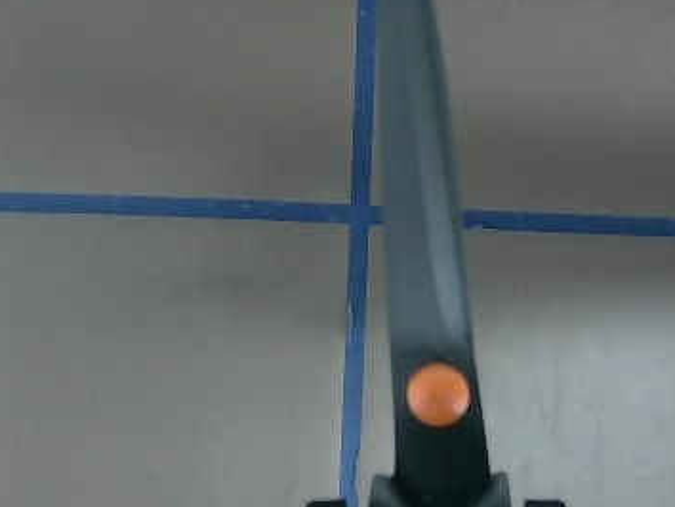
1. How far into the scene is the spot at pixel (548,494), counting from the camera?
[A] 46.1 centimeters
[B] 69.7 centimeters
[A]
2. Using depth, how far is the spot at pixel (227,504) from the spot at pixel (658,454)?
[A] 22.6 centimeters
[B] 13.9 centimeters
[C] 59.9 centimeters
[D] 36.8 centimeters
[A]
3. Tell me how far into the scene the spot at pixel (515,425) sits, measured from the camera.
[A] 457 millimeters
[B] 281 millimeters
[A]
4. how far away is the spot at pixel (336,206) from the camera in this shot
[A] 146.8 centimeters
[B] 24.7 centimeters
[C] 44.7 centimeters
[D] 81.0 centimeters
[C]
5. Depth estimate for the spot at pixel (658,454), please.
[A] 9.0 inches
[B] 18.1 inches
[B]
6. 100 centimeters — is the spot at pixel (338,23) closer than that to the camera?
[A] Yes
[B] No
[A]
